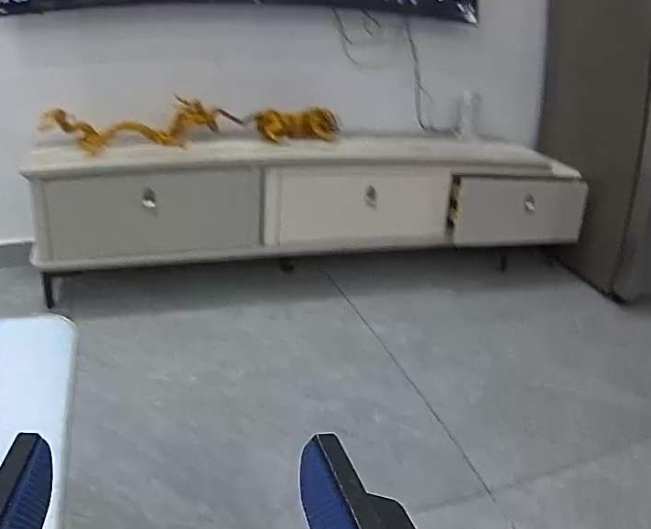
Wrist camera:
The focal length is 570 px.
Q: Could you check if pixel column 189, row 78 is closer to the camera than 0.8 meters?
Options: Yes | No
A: No
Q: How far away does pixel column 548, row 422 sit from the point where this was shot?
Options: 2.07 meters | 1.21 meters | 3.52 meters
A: 1.21 meters
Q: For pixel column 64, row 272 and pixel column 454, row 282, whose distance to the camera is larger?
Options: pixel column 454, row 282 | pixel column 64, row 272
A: pixel column 454, row 282
